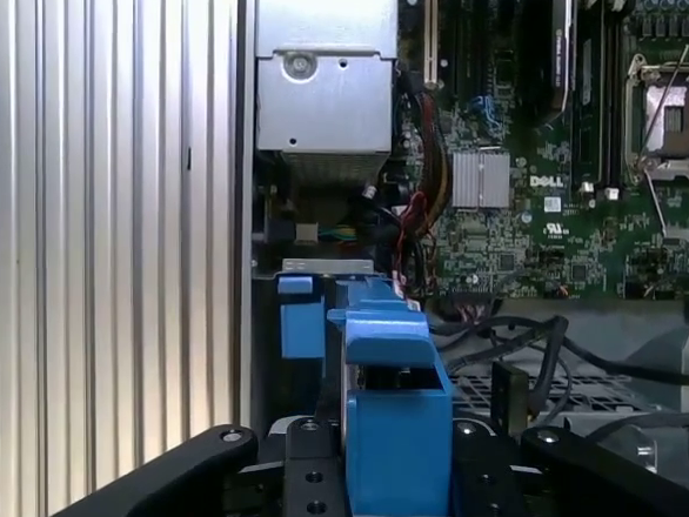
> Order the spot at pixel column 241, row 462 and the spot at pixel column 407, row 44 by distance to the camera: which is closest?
The spot at pixel column 241, row 462
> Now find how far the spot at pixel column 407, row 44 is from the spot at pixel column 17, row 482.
46.2 centimeters
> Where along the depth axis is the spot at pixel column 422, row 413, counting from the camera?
10.0 centimeters
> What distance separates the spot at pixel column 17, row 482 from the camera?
36.3 centimeters
